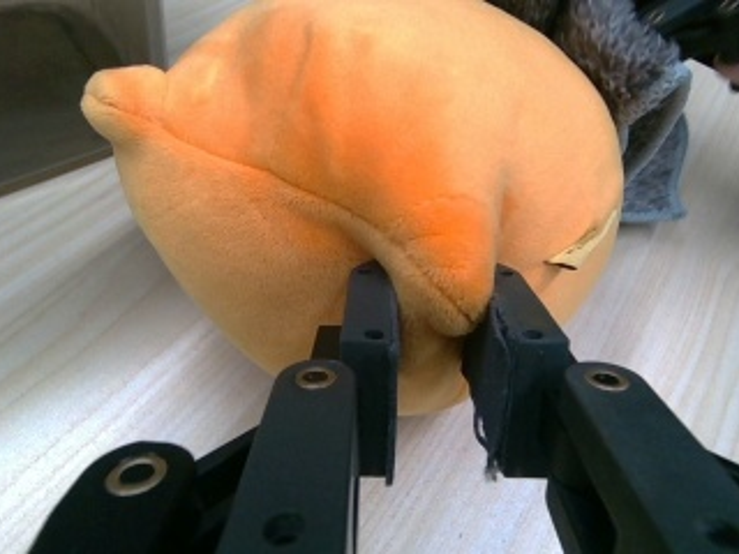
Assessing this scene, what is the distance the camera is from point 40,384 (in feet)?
0.514

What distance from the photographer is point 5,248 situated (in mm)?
181

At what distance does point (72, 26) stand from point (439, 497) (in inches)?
10.98

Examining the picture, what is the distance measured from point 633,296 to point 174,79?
0.638ft

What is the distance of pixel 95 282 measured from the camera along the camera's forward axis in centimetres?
17.9

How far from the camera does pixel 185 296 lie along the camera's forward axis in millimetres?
181

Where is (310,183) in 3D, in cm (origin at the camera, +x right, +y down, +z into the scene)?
(-1.2, -1.9, 10.1)

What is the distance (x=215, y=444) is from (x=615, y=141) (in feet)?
0.471

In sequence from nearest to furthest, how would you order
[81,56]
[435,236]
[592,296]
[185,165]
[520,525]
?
1. [435,236]
2. [185,165]
3. [520,525]
4. [592,296]
5. [81,56]

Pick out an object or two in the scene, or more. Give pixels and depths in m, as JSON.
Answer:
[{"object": "grey cloth", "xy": [640, 79], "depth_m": 0.159}, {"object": "orange toy", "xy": [361, 151], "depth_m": 0.115}]

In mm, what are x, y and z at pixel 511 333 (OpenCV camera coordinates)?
(22, 9, 78)

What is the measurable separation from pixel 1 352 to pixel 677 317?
0.254m

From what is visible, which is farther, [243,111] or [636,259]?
[636,259]

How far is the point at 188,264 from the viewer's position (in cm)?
12.2

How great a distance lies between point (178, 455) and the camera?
61 millimetres

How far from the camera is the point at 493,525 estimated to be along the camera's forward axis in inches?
5.97

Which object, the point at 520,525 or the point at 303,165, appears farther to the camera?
the point at 520,525

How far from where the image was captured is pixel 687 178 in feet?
0.882
